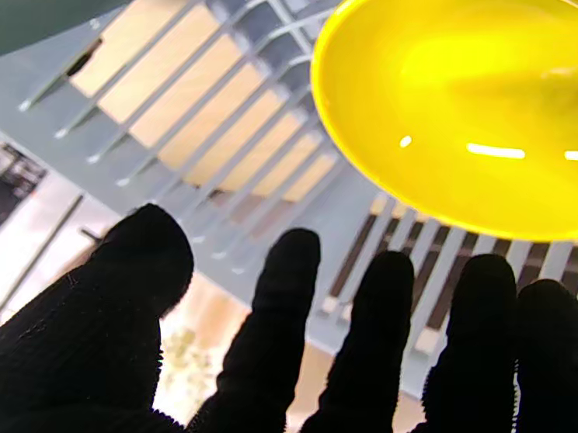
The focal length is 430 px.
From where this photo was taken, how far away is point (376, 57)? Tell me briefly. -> Roughly 19.6 cm.
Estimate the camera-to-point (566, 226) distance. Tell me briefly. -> Roughly 19.0 cm from the viewpoint.
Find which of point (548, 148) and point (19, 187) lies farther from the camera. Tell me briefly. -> That's point (19, 187).
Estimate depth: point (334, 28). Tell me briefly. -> 16.8 cm, roughly.
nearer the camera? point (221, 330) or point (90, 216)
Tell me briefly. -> It looks like point (221, 330) is nearer.
